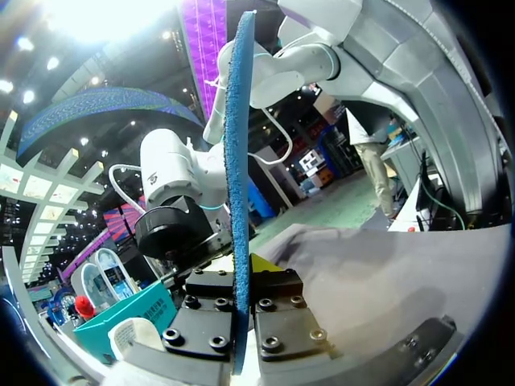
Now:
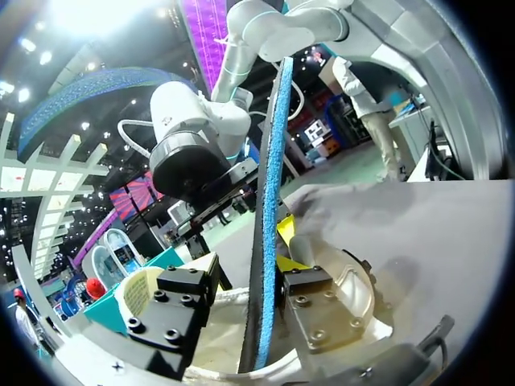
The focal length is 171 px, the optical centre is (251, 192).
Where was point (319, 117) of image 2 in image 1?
[313, 147]
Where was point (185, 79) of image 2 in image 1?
[184, 105]
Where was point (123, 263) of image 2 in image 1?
[113, 283]
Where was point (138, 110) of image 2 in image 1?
[137, 131]
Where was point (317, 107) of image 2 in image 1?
[312, 136]
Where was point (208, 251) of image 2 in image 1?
hidden
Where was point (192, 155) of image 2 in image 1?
[172, 232]
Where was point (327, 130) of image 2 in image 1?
[321, 160]
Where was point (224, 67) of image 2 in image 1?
[215, 108]
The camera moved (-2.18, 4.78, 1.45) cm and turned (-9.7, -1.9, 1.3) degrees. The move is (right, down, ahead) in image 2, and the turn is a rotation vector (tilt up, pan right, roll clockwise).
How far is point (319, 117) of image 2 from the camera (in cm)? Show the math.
In image 1: (313, 147)
Lens distortion: too large to triangulate
Estimated depth ≈ 541.5 cm
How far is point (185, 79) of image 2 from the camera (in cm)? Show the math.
In image 1: (184, 105)
Lens distortion: too large to triangulate
Estimated depth ≈ 420.2 cm
